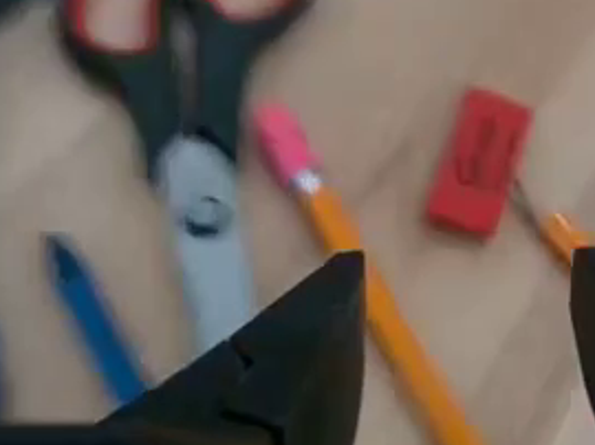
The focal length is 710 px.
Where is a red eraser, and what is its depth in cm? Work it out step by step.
Position in the image: (477, 161)
Edge pixels: (445, 152), (514, 175)
Apparent size = sqrt((514 - 445)^2 + (175 - 152)^2) = 73 px
Actual size ≈ 2.0 cm
Depth = focal length * actual size / apparent size = 710 * 2.0 / 73 = 19.5 cm
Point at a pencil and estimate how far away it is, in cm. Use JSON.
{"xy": [391, 331], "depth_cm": 16.6}
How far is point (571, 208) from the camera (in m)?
0.197
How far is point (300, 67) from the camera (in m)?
0.210
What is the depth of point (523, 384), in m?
0.167
